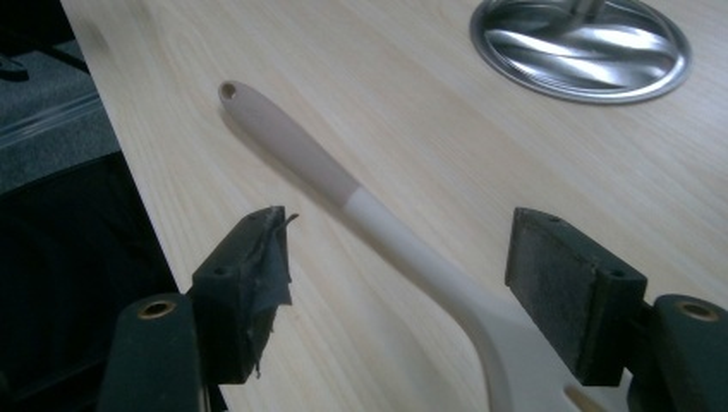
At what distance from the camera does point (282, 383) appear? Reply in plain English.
Relative to the camera, point (282, 383) sits at a depth of 147 millimeters.
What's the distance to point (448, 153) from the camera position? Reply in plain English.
The camera depth at point (448, 153) is 211 millimeters.
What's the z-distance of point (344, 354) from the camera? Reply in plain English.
Point (344, 354) has a depth from the camera of 153 millimeters.
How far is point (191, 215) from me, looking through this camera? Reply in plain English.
From the viewpoint of this photo, point (191, 215) is 192 millimeters away.
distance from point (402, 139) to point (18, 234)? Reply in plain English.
Point (402, 139) and point (18, 234) sit about 277 millimeters from each other.
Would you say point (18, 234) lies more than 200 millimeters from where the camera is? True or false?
True.
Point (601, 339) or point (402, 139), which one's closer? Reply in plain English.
Looking at point (402, 139) and point (601, 339), the camera sits closer to point (601, 339).
